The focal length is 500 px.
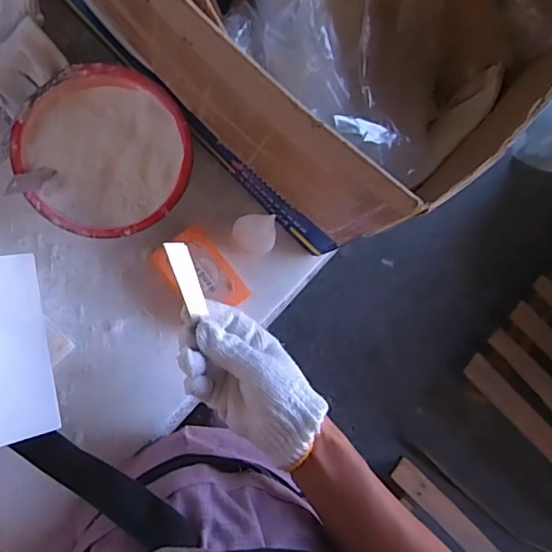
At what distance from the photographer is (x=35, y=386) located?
39.3cm

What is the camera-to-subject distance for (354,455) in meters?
0.392

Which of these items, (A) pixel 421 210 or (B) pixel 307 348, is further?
(B) pixel 307 348

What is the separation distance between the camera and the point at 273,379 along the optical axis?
388 mm

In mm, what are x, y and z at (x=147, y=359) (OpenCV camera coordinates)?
(-132, 85, 494)

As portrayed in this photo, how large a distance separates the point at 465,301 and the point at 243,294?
1.057 metres

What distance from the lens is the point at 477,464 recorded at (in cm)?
149.2

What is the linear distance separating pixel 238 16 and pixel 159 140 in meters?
0.142

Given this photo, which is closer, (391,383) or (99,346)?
(99,346)

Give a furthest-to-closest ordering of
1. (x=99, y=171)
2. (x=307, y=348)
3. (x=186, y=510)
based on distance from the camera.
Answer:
(x=307, y=348) > (x=99, y=171) > (x=186, y=510)

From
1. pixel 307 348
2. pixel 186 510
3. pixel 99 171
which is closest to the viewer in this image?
pixel 186 510

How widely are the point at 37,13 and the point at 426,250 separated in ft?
3.755

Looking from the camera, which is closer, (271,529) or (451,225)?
(271,529)

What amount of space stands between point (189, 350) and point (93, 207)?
184 millimetres

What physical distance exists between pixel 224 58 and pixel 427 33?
0.825ft

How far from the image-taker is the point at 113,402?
1.569ft

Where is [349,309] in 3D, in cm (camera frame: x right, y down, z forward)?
(18.5, 9.4, 141.6)

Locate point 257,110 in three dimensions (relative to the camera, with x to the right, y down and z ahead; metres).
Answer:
(-0.017, -0.126, 0.388)

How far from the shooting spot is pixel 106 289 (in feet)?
1.609

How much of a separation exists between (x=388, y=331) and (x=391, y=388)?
0.499ft

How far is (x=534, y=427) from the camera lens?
4.427 feet

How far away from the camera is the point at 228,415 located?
1.388 feet

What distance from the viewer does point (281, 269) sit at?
1.843ft
